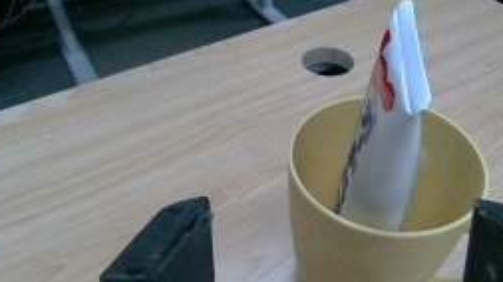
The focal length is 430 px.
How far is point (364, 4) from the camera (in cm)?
48.5
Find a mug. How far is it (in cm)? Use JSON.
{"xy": [354, 265], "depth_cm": 18.4}
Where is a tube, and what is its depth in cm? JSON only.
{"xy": [388, 134], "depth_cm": 13.7}
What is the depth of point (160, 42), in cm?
158.4
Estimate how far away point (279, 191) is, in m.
0.307
